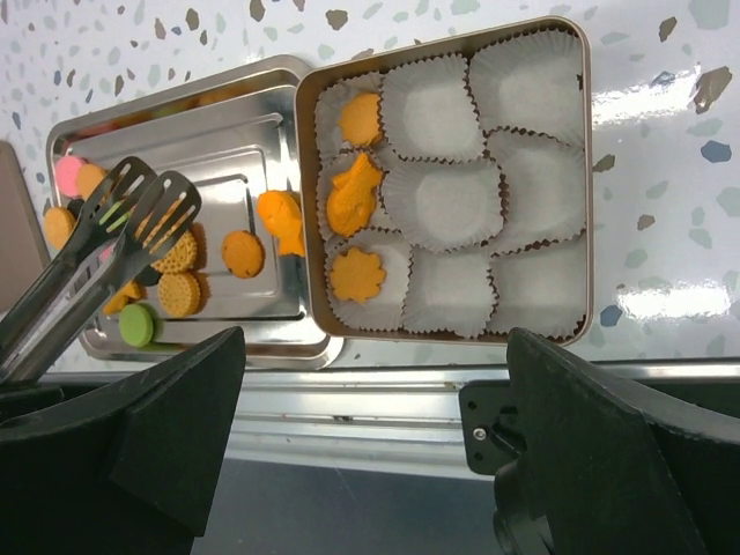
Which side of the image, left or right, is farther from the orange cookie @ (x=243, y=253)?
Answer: right
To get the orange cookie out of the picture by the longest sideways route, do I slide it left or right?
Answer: right
